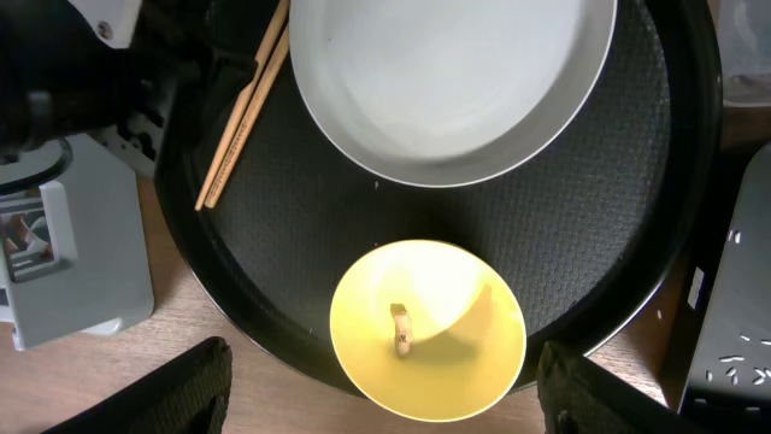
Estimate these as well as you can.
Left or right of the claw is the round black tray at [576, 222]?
right
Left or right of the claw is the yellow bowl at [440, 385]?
right
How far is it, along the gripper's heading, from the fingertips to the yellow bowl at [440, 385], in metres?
0.117 m
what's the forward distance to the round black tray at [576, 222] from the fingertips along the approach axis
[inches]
6.1 in
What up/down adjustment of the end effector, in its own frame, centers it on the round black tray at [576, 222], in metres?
0.036 m down
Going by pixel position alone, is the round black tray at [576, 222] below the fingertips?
no
